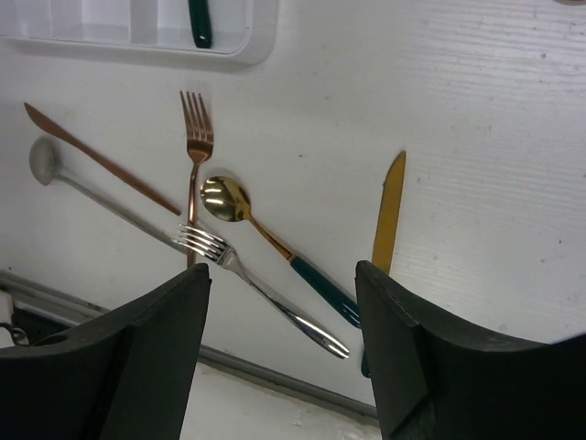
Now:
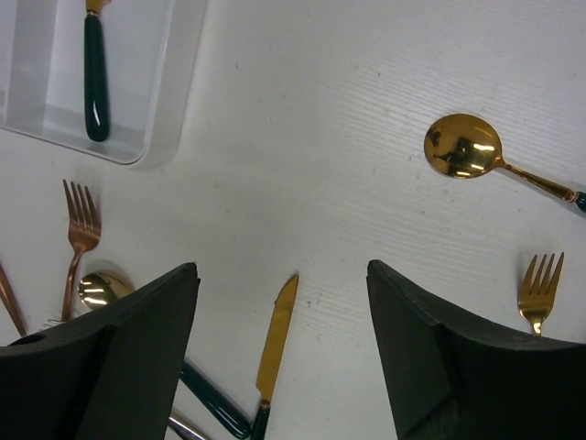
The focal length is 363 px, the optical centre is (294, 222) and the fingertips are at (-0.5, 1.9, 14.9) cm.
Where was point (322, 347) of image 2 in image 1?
[437, 227]
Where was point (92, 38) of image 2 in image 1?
out of view
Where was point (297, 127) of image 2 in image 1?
out of view
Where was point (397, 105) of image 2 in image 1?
out of view
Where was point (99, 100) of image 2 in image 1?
[201, 6]
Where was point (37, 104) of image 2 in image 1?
[151, 26]
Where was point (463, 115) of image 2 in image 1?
out of view
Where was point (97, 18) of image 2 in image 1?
out of view
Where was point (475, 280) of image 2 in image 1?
out of view
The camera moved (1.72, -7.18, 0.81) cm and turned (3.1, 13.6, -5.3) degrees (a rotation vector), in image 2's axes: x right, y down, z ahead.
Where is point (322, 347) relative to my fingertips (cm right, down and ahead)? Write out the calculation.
Same point in image 1: (437, 227)
Lens distortion: small
Corrected for the turn = (437, 227) rotated by (-3.1, -13.6, 5.3) degrees = (343, 254)
Shift in y = 254 - 347 = -93 px
Pixels from centre = 254 - 222 = 32 px
Depth = (focal length * move down - pixels from centre * move ahead) / shift = (363 * (-7.18) - 32 * 0.81) / (-93) = (-2606.34 - 25.92) / (-93) = -2632.26 / (-93) = 28.3 cm
Right of the camera = (x - centre x) * depth / focal length = (322 - 294) * 28.3 / 363 = 2.2 cm
Down from the camera = (y - centre y) * depth / focal length = (347 - 222) * 28.3 / 363 = 9.7 cm
Offset = (right, down, depth) - fingertips = (2.2, 9.7, 28.3) - (-0.5, 1.9, 14.9) = (2.7, 7.8, 13.4) cm
Between the fingers? no
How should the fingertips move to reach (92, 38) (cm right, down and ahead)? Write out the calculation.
Same point in image 1: out of view, so can't triangulate
Estimated depth ~ 24.3 cm
Right of the camera ~ -13.7 cm
Down from the camera ~ -12.5 cm
Offset = (right, down, depth) - fingertips = (-13.7, -12.5, 24.3) - (-0.5, 1.9, 14.9) = (-13.2, -14.4, 9.4) cm
Between the fingers? no
